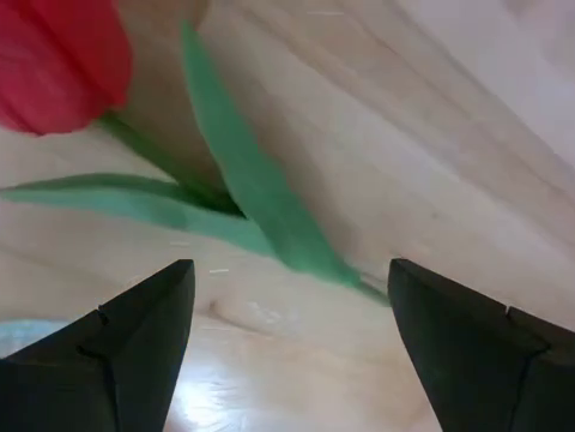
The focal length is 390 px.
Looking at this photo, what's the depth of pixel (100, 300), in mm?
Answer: Maybe 125 mm.
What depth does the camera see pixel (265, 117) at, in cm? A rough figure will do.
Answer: About 11 cm from the camera.
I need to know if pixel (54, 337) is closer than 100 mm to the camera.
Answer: Yes.
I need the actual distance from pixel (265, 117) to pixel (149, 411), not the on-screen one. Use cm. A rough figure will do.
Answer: It comes to 8 cm.
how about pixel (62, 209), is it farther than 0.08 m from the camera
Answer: Yes.
